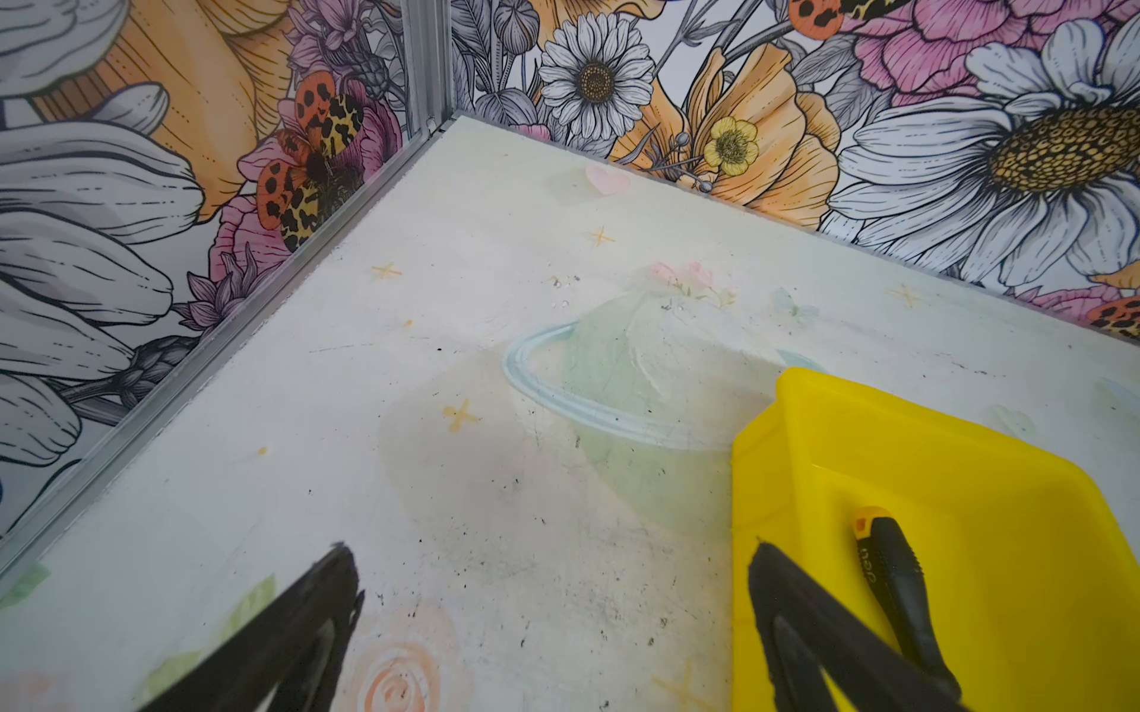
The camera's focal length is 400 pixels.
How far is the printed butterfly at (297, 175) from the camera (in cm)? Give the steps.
True span ≈ 13.1 cm
Endpoints: (275, 229), (335, 90)
Span in pixels = √((335 − 275)² + (229 − 90)²) = 151 px
Depth = focal length × true span ÷ span in pixels = 400 × 13.1 ÷ 151 = 34.7 cm
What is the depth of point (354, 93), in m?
0.390
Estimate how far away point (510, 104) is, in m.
0.499
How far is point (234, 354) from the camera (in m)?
0.262
